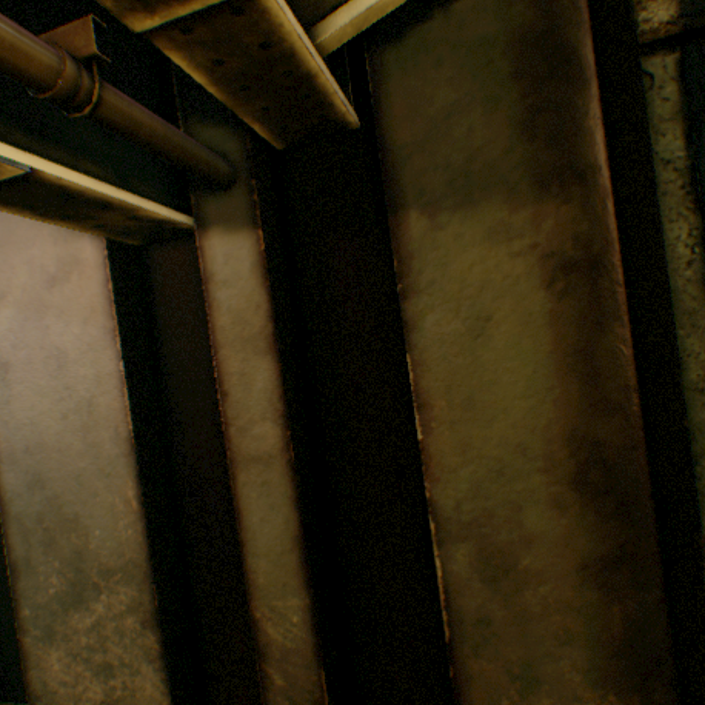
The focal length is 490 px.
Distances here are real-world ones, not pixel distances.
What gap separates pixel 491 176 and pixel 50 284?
11.7 feet

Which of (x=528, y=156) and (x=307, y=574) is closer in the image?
(x=528, y=156)

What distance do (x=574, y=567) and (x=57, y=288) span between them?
4366 millimetres

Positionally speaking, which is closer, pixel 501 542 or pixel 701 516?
pixel 501 542

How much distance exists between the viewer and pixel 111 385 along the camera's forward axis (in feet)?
13.0

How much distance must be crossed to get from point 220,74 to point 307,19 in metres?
0.60

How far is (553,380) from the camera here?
302 cm

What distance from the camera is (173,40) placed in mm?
2463

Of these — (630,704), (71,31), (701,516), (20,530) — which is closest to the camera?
(71,31)

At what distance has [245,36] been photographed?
2.50m

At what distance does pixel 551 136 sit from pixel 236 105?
6.39ft

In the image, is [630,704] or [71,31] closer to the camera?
[71,31]

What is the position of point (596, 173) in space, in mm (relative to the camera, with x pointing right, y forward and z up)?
(1486, 3028, 1088)

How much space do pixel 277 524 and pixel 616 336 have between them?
102 inches

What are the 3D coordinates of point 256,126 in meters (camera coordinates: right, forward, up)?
(-0.66, 3.44, 1.56)

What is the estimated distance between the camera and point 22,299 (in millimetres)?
4187

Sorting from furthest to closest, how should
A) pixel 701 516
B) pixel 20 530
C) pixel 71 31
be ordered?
pixel 20 530, pixel 701 516, pixel 71 31

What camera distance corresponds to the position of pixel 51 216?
10.8 feet

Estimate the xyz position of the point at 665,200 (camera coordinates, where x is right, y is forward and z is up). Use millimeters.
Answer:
(2265, 3593, 1092)

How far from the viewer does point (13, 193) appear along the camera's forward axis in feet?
9.32

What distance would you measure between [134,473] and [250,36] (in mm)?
3172

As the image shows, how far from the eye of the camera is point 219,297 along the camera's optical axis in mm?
3642

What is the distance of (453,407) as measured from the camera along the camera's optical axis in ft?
10.5
